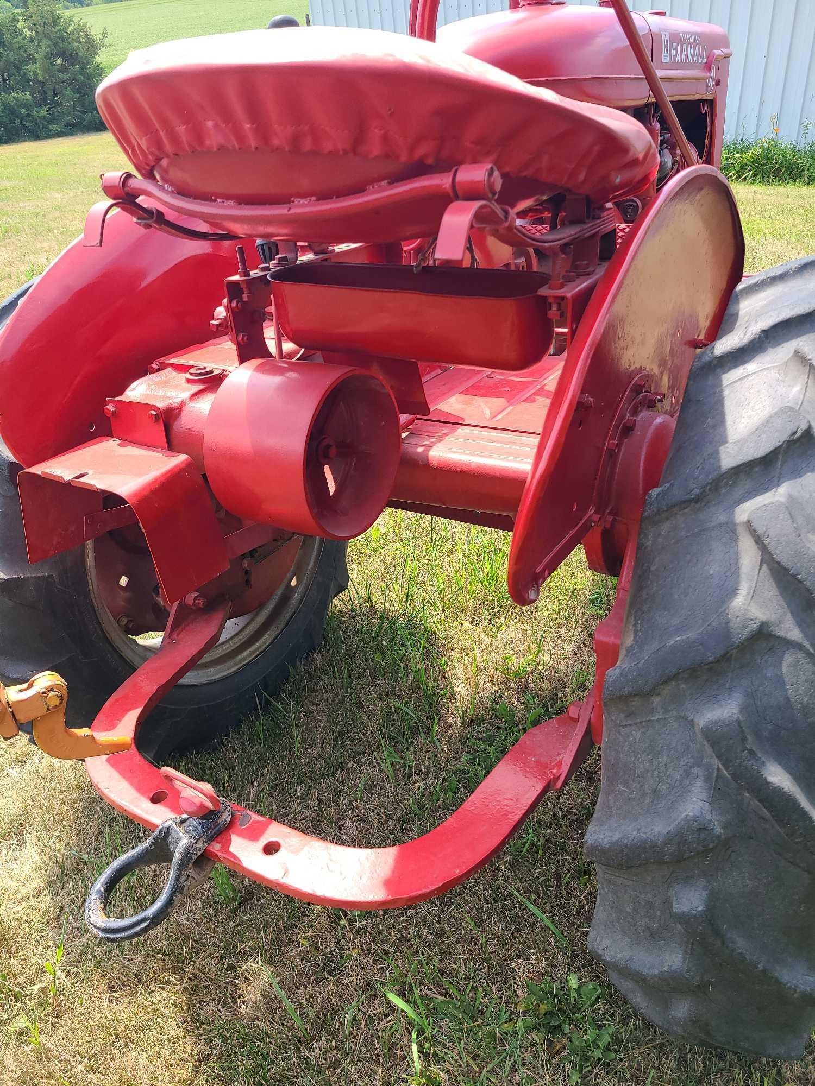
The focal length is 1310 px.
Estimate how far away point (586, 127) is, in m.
1.237
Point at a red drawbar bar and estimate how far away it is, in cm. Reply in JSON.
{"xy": [311, 853], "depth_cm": 146.6}
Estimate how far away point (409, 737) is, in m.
2.075
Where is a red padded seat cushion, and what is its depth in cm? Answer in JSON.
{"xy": [353, 117], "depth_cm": 117.0}
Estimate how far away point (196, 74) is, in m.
1.173
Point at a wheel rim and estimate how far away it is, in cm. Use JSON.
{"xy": [234, 630], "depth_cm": 211.4}
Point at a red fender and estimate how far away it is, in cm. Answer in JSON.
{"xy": [626, 361], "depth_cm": 138.7}
